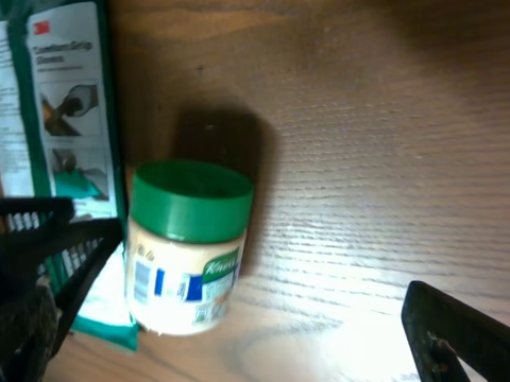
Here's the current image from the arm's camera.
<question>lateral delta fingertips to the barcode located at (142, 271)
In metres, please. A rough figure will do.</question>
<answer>left: 0.04</answer>
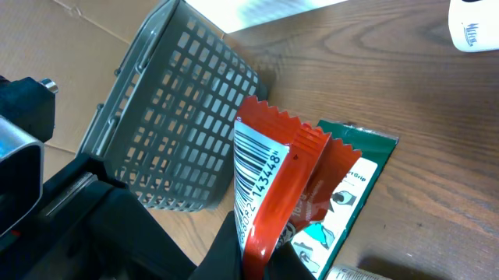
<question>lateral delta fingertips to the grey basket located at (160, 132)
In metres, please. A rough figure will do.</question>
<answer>left: 0.15</answer>
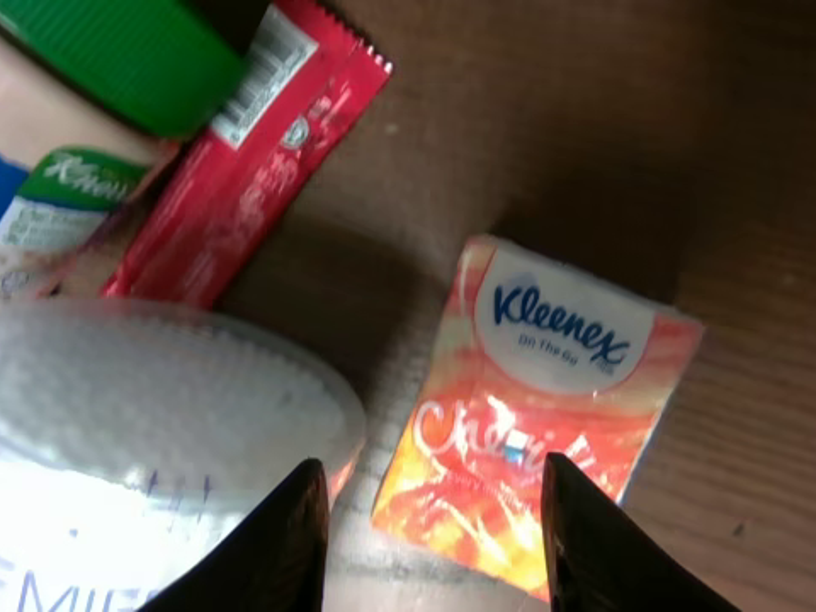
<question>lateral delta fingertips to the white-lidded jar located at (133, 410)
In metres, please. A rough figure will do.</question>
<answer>left: 0.05</answer>
